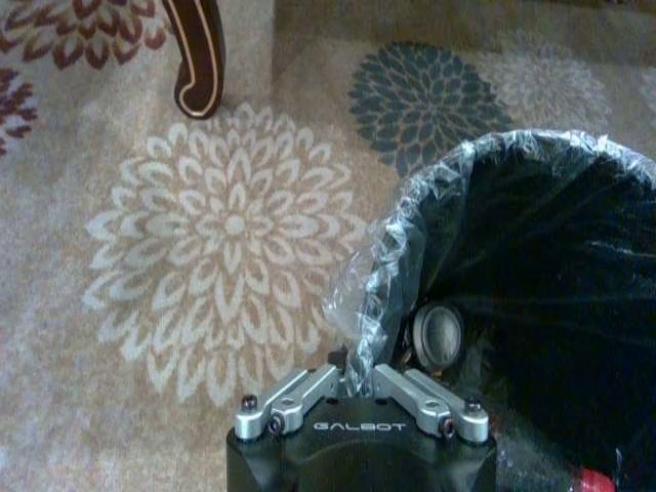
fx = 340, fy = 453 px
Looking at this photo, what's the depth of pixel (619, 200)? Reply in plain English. The depth of pixel (619, 200) is 8.5 inches.
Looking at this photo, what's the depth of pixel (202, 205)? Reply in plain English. The depth of pixel (202, 205) is 22.1 inches.
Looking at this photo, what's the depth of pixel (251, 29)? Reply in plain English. The depth of pixel (251, 29) is 30.0 inches.
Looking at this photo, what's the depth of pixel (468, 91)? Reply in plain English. The depth of pixel (468, 91) is 30.2 inches.
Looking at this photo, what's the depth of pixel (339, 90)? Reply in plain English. The depth of pixel (339, 90) is 28.1 inches.
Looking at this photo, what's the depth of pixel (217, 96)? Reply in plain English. The depth of pixel (217, 96) is 24.3 inches.
